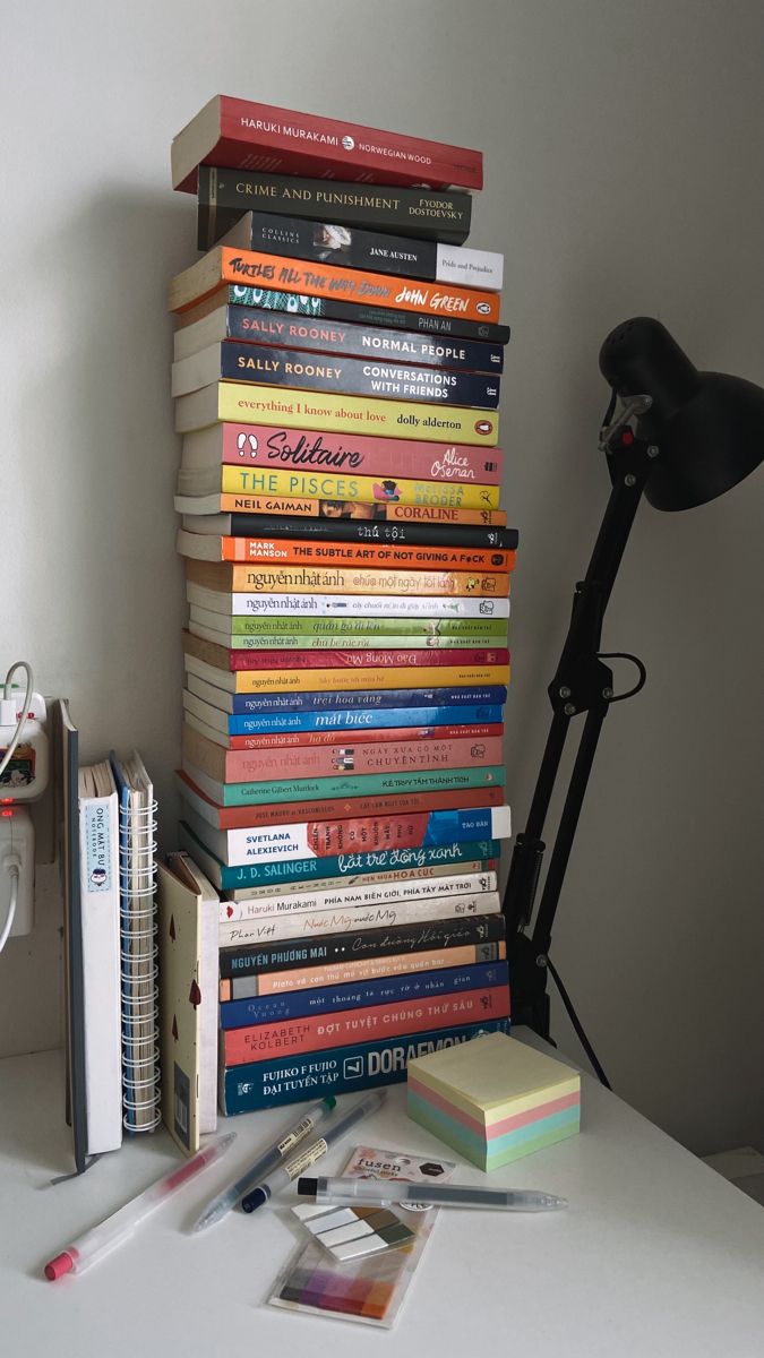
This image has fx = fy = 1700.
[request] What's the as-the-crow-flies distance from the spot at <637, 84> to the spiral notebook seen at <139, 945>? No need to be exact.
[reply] 68 centimeters
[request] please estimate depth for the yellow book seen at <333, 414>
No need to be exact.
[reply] 100 centimeters
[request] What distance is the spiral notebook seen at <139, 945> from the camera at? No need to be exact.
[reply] 95 centimeters
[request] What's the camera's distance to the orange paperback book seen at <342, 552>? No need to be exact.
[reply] 101 centimeters
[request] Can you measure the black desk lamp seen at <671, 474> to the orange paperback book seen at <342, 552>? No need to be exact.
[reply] 23 centimeters
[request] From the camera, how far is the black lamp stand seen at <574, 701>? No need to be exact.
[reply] 110 centimeters
